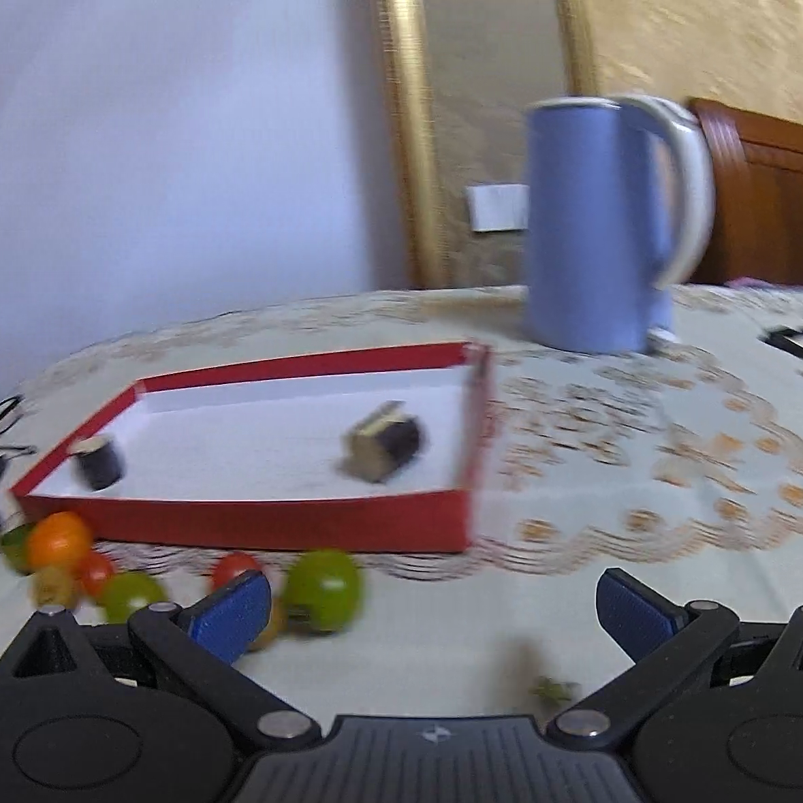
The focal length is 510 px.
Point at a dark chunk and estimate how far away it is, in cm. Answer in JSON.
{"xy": [385, 442], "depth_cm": 27.1}
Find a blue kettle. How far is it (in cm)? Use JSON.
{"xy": [605, 224], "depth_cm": 37.5}
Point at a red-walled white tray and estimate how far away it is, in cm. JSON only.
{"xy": [278, 524], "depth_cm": 22.9}
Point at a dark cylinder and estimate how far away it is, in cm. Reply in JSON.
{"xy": [99, 464], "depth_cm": 30.4}
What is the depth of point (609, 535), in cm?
22.6
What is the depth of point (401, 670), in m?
0.176
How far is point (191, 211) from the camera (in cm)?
89.3
